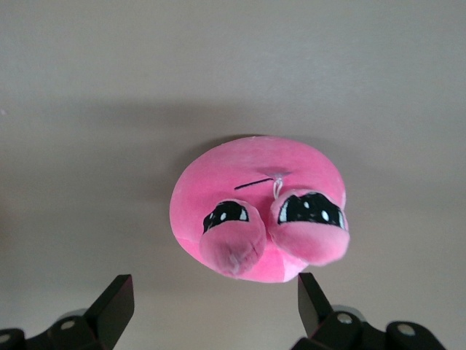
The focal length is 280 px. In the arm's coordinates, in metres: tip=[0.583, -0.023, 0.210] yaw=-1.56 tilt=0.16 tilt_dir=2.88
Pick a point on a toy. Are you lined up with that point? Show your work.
Toy: pixel (258, 203)
Going straight down, the gripper lands at: (219, 258)
Error right in the picture ≈ 0.026 m
Error up in the picture ≈ 0.021 m
Picture right, in the arm's axes = (cos(yaw), sin(yaw)) = (cos(-1.56), sin(-1.56)) = (0.011, -1.000)
Picture up, in the arm's axes = (-sin(yaw), cos(yaw)) = (1.000, 0.011)
Move = error right * picture right + error up * picture up = 0.026 * (0.011, -1.000) + 0.021 * (1.000, 0.011) = (0.021, -0.026) m
New position = tip + move = (0.583, -0.023) + (0.021, -0.026) = (0.604, -0.049) m
Distance to move = sqrt(0.021^2 + (-0.026)^2) = 0.033 m
Lined up (within 0.02 m)? 0.033 >= 0.02, so no
